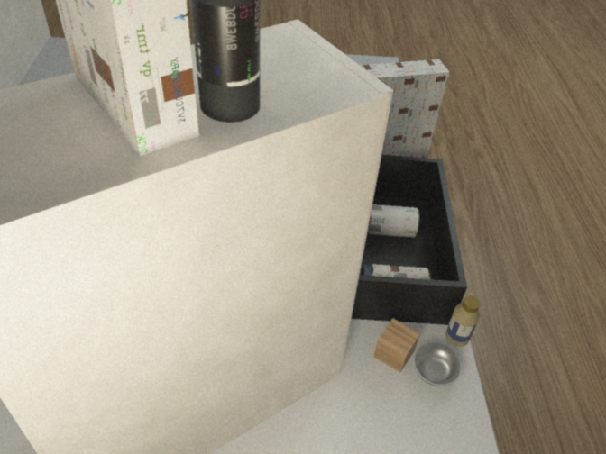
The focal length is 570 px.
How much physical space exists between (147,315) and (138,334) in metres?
0.03

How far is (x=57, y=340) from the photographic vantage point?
22.04 inches

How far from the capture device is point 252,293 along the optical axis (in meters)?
0.70

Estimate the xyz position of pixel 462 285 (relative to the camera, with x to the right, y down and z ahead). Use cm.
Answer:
(29.4, 10.7, 103.6)

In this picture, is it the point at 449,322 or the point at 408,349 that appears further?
the point at 449,322

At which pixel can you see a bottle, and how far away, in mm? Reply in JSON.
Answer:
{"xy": [463, 322], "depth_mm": 1030}

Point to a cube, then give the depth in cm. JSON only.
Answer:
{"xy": [396, 345], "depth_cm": 101.0}

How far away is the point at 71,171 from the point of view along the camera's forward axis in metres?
0.49

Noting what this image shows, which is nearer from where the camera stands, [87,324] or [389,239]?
[87,324]

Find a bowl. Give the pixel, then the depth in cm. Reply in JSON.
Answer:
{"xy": [437, 364], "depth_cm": 104.8}

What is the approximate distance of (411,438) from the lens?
950 mm

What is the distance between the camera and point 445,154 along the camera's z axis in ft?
8.32

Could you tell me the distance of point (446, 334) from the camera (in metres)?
1.09

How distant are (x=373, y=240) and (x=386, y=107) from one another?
0.67 m

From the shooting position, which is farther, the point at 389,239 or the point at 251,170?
the point at 389,239

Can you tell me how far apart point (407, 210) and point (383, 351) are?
35.3 cm

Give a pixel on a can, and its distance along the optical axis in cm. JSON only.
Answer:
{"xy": [394, 221], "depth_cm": 123.5}

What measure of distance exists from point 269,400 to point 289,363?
0.09 m

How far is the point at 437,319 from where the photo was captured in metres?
1.10

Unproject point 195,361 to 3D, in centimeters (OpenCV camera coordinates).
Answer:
(-13.5, 16.9, 72.4)

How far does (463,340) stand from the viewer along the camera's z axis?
1.07m
